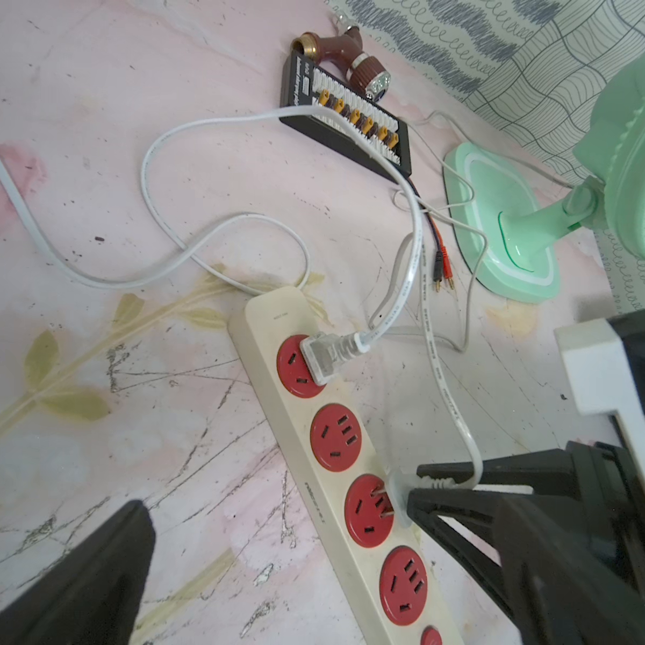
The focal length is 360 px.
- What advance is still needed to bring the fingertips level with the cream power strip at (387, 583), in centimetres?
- 5.8 centimetres
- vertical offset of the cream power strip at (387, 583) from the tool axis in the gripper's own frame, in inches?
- 5.4 inches down
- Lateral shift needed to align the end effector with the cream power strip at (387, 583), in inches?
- 1.4 inches right
